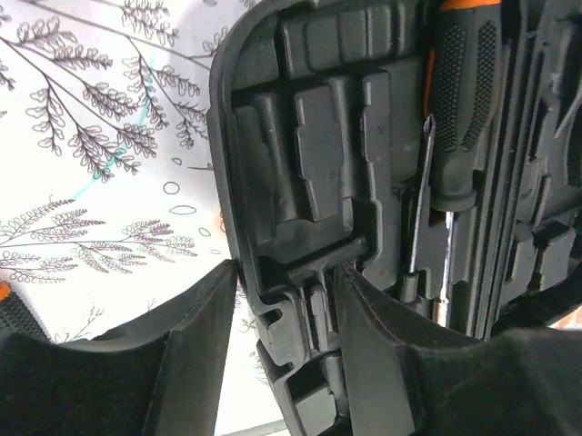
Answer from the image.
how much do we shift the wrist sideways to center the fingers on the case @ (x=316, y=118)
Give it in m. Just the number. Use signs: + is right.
0.012
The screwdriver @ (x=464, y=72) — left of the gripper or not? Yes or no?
No.
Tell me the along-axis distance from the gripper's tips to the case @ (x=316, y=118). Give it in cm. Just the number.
3.4
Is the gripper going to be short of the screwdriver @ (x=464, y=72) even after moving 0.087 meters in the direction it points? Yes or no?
No.
